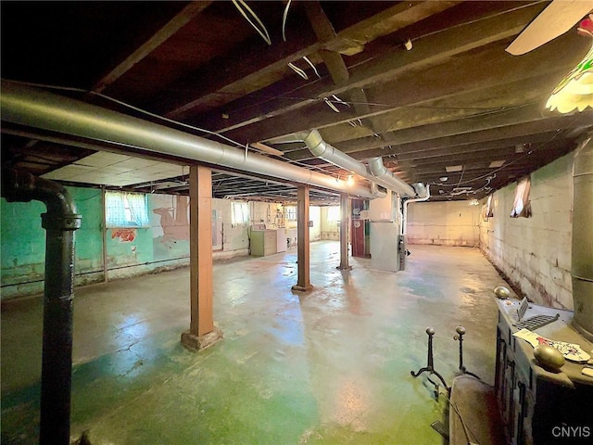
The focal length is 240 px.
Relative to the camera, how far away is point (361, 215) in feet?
23.2

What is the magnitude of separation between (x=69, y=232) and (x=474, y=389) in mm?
3158

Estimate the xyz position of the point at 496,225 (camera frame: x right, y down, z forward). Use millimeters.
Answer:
(5867, 95, 7062)

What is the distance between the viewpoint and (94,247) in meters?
5.31

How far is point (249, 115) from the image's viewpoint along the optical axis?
1.77 m

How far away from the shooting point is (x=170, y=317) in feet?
11.6

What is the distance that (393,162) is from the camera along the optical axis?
11.9 feet

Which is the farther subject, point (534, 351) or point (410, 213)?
point (410, 213)

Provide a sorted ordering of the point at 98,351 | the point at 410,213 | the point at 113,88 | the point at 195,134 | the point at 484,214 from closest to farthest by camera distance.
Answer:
1. the point at 113,88
2. the point at 195,134
3. the point at 98,351
4. the point at 484,214
5. the point at 410,213

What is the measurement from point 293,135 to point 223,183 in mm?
3658

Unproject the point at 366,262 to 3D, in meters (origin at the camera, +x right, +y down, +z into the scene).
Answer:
(2.22, 1.28, 7.64)

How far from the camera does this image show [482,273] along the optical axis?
235 inches

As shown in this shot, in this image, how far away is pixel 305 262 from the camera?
4.65m

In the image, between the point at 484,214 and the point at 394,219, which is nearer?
the point at 394,219

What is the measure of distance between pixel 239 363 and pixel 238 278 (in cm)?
348

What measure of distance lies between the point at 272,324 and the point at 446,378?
6.58 feet

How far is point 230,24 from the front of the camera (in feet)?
3.59

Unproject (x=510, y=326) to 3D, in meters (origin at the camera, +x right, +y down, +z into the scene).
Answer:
(1.30, 0.63, 1.46)

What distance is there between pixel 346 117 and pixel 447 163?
2.81 meters

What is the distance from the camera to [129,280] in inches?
226

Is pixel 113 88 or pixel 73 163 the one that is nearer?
pixel 113 88

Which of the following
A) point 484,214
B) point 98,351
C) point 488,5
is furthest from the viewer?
point 484,214

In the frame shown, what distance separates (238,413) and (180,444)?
0.39 metres
